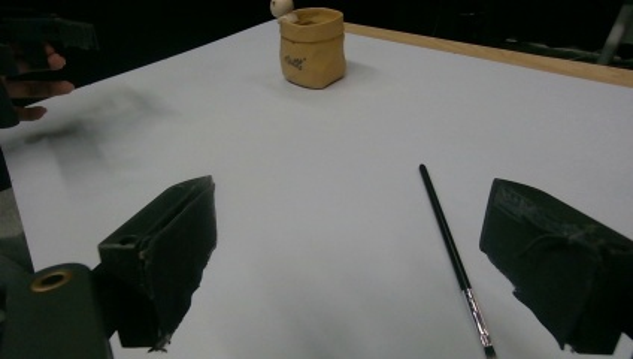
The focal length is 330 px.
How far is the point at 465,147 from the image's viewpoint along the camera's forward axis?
11.06 inches

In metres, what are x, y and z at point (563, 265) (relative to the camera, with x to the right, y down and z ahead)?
(0.050, 0.017, 0.065)

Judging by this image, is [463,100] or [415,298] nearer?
[415,298]

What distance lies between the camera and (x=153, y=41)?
1057 millimetres

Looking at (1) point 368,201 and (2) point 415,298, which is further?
(1) point 368,201

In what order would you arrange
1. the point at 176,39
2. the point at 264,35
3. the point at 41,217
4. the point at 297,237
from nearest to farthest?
1. the point at 297,237
2. the point at 41,217
3. the point at 264,35
4. the point at 176,39

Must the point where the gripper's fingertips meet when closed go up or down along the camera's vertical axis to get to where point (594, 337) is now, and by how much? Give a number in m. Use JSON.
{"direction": "down", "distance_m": 0.022}

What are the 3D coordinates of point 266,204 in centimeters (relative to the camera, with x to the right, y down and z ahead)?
(-3.9, 1.9, 25.7)

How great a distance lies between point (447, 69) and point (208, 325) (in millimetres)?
379

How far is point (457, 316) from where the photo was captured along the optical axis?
174mm

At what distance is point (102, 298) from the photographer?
2.56 inches

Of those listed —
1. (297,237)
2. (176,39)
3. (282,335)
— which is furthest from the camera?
(176,39)

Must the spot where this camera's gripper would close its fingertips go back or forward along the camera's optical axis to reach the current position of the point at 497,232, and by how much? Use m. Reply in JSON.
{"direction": "back", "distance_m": 0.029}

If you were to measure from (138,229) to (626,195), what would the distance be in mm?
293

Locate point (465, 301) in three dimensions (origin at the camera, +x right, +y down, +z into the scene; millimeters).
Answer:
(84, 67, 180)

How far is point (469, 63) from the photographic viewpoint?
1.320 ft

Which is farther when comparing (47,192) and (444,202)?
(47,192)

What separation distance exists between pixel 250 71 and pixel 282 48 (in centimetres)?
9.2

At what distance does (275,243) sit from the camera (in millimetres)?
227

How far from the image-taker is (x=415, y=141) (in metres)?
0.296

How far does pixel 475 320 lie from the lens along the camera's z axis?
171 mm

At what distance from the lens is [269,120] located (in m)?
0.356

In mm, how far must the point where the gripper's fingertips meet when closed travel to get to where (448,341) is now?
109

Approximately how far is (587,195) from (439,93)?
0.582 feet

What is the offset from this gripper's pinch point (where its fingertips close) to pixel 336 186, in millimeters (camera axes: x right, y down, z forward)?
(8, -3, 150)

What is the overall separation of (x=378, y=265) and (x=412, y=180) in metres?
0.085

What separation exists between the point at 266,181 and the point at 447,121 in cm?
18.2
